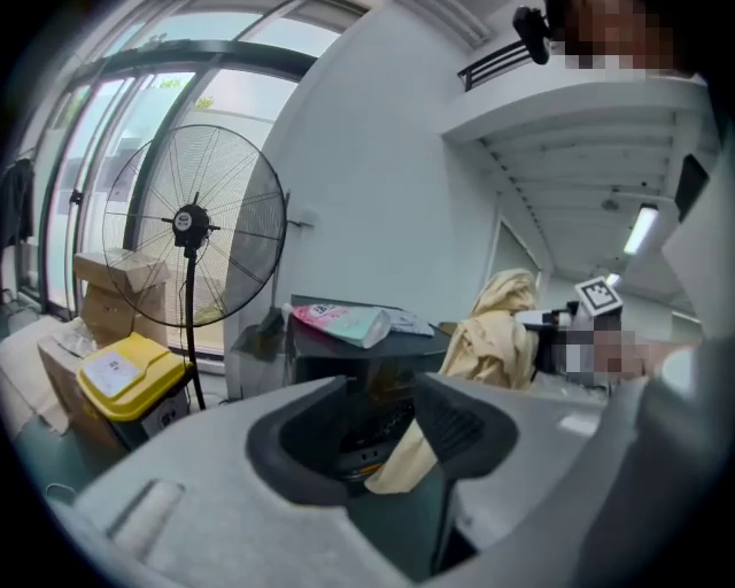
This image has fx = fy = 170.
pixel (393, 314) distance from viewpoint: 684 mm.
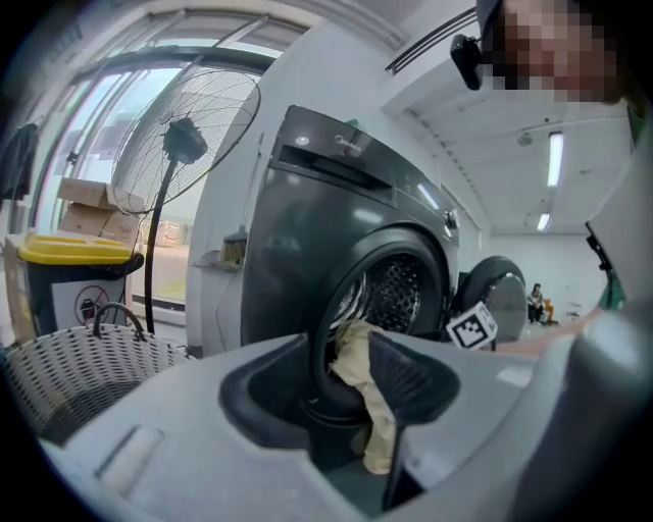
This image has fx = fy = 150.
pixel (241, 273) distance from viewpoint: 606 mm.
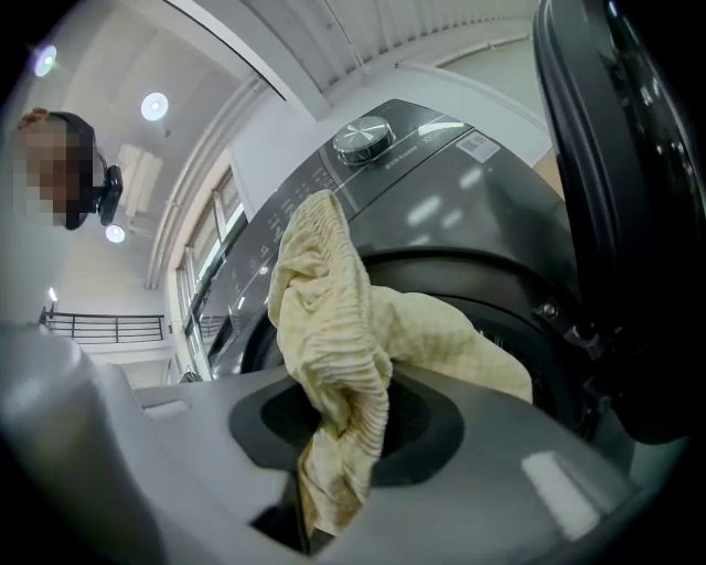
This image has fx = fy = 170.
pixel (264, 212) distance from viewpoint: 216 mm.
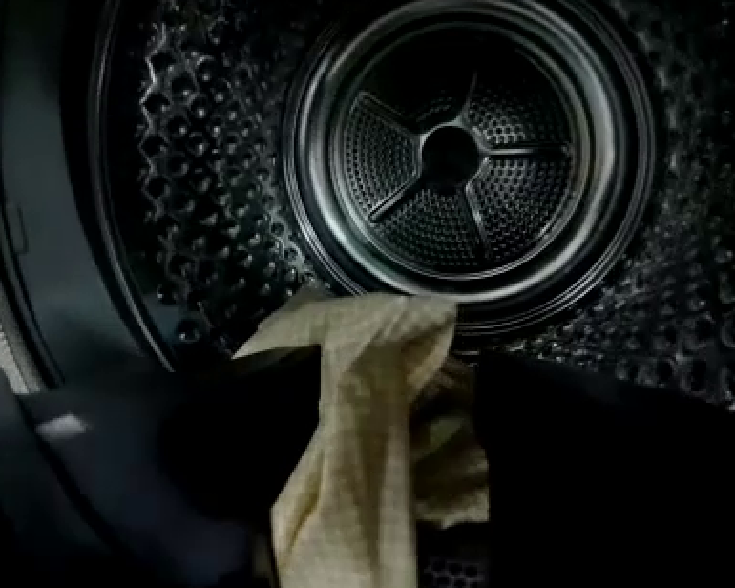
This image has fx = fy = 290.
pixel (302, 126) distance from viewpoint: 408 mm.
